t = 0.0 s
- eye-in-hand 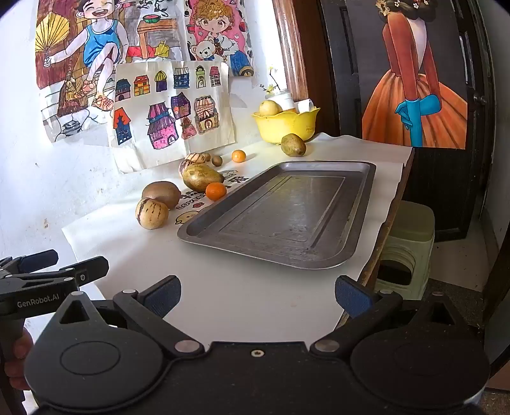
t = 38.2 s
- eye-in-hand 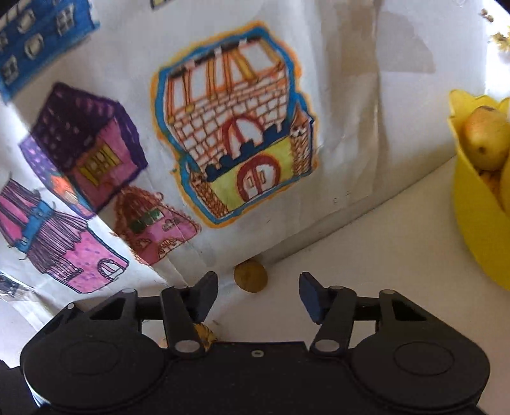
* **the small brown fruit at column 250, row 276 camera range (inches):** 7.4
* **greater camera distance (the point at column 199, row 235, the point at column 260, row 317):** point at column 260, row 317
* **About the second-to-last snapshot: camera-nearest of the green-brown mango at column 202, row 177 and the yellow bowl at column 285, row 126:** green-brown mango
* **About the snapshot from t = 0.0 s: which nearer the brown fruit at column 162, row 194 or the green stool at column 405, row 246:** brown fruit
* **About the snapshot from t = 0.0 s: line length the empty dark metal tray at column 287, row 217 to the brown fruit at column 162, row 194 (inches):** 7.5
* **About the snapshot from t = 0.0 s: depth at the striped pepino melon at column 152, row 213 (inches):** 11.5
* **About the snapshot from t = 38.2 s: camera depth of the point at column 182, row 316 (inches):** 2.8
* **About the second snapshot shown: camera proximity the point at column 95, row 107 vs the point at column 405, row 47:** point at column 95, row 107
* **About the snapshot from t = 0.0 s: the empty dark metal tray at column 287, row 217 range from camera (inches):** 11.4
